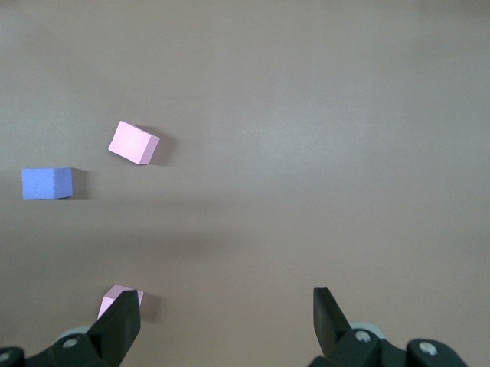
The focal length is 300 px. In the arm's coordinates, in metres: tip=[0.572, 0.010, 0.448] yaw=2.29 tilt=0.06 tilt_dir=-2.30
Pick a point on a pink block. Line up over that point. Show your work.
Pink block: pixel (135, 144)
Where the gripper would land: (241, 200)
Gap right in the picture: about -0.192 m
Gap up in the picture: about 0.112 m
Picture right, in the arm's axes = (cos(yaw), sin(yaw)) = (cos(2.29), sin(2.29)) = (-0.659, 0.752)
Picture up, in the arm's axes = (-sin(yaw), cos(yaw)) = (-0.752, -0.659)
Move = gap right * picture right + gap up * picture up = -0.192 * (-0.659, 0.752) + 0.112 * (-0.752, -0.659) = (0.042, -0.218) m
New position = tip + move = (0.572, 0.010) + (0.042, -0.218) = (0.614, -0.208) m
Distance to move = sqrt(0.042^2 + (-0.218)^2) = 0.222 m
Lined up before the move (within 0.02 m)? 0.222 >= 0.02, so no
